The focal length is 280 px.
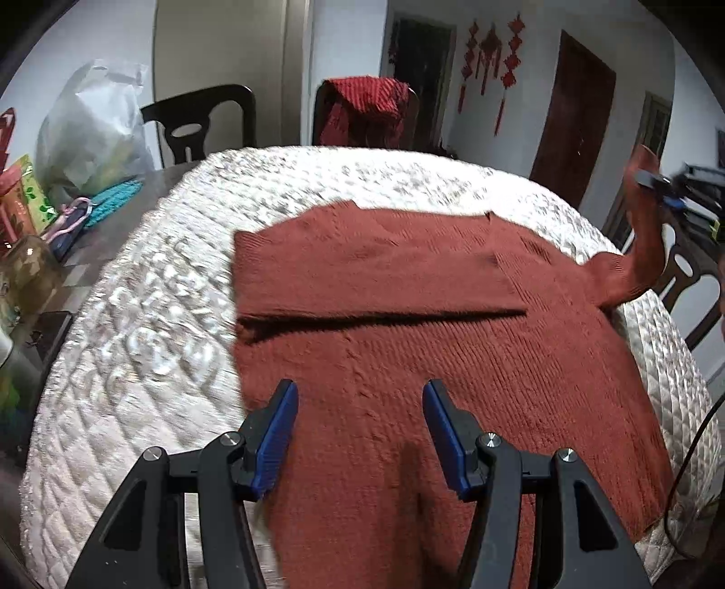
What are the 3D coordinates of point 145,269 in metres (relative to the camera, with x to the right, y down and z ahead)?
(-0.207, -0.041, 0.213)

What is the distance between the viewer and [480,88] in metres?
2.012

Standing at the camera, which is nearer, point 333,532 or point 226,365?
point 333,532

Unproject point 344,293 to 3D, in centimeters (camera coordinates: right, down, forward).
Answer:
(-0.9, -1.2, 18.8)

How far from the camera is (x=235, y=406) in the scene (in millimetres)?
139

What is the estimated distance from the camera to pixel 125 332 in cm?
16.1

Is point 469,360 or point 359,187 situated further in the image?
point 359,187

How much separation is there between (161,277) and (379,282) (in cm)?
19.5

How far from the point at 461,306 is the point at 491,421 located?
0.087 meters

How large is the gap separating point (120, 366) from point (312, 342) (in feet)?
0.474

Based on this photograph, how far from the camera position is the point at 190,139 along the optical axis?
546mm

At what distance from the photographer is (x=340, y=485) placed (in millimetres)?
110

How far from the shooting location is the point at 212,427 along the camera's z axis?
129 mm

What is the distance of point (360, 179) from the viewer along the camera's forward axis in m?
0.389

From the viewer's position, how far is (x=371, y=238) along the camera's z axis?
0.829ft

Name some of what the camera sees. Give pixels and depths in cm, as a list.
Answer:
- rust-brown sweater [453,362]: 16.4 cm
- quilted table cover [136,362]: 14.6 cm

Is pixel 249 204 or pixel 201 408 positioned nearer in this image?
pixel 201 408

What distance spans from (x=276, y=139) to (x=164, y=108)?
19.51 inches
